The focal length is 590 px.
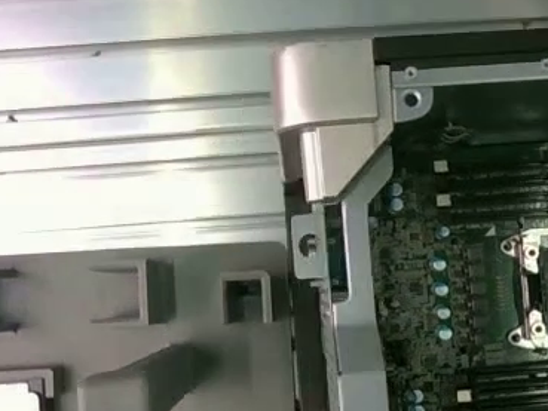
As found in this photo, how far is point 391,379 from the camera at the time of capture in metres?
0.345

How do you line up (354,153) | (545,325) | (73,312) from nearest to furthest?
(354,153), (545,325), (73,312)

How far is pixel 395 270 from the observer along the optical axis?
35.5 centimetres

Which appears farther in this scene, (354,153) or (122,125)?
(122,125)

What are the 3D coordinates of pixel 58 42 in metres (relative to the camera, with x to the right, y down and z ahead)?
(-0.139, -0.105, 0.400)

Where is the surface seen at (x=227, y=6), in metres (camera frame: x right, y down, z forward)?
(-0.029, -0.129, 0.398)

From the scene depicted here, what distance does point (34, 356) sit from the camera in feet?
1.202

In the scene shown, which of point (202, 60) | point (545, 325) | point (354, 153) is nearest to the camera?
point (354, 153)

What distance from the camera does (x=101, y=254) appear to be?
37.4cm

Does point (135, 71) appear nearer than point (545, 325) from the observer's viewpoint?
No

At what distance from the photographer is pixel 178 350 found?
0.341 m

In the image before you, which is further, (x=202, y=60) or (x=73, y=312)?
(x=202, y=60)

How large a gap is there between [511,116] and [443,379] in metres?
0.158

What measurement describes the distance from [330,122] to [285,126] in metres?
0.017

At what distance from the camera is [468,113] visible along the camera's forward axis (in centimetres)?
30.2

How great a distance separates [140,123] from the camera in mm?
391

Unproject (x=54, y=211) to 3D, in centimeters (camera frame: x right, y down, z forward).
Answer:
(-14.0, 0.4, 38.5)

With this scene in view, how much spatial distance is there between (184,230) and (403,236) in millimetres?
138

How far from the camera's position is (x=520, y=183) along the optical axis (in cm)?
35.6

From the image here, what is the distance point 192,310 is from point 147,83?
149 millimetres

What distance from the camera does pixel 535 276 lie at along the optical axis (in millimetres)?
347

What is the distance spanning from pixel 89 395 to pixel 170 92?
221mm

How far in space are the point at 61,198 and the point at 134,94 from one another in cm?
8.1
